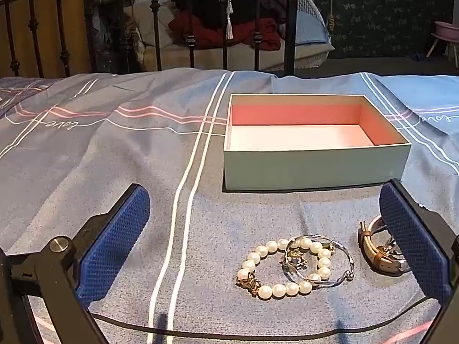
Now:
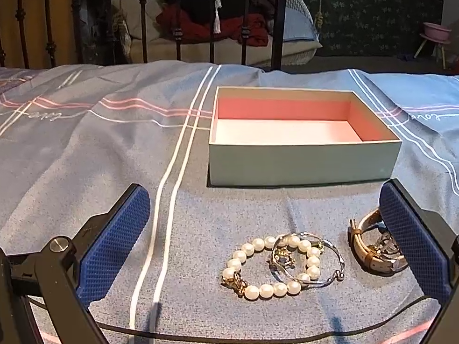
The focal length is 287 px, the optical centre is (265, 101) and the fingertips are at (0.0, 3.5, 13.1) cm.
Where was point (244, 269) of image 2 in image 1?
[258, 270]
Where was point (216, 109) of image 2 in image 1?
[230, 116]
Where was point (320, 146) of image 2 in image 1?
[332, 151]
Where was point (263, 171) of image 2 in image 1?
[276, 176]
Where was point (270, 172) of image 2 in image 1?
[283, 176]
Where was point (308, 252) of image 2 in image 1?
[320, 253]
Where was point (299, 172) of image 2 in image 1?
[311, 176]
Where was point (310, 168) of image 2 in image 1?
[322, 172]
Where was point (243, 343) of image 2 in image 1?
[256, 340]
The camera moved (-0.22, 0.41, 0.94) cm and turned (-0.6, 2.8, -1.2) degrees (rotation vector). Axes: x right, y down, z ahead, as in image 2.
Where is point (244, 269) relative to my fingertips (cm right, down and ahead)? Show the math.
Same point in image 1: (258, 270)
Lens distortion: too large to triangulate
Depth ≈ 17.9 cm
Right of the camera ≈ -1.5 cm
Down from the camera ≈ 11.9 cm
Offset = (right, down, depth) − fingertips = (-1.5, 11.9, 17.9) − (0.0, 3.5, 13.1) = (-1.5, 8.4, 4.8) cm
Is that point where the fingertips would close? no
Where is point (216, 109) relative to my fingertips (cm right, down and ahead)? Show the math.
Same point in image 1: (230, 116)
Lens distortion: small
Without the rotation = (230, 116) rotated by (0.6, -2.8, 1.2) degrees = (215, 112)
Parallax in y = 112 − 109 = 3 px, too small to triangulate
Depth ≈ 35.2 cm
Right of the camera = (x − centre x) × depth / focal length = (216 − 265) × 35.2 / 287 = -6.0 cm
Down from the camera = (y − centre y) × depth / focal length = (109 − 101) × 35.2 / 287 = 1.0 cm
Offset = (right, down, depth) − fingertips = (-6.0, 1.0, 35.2) − (0.0, 3.5, 13.1) = (-6.0, -2.5, 22.1) cm
Is that point where the fingertips would close? no
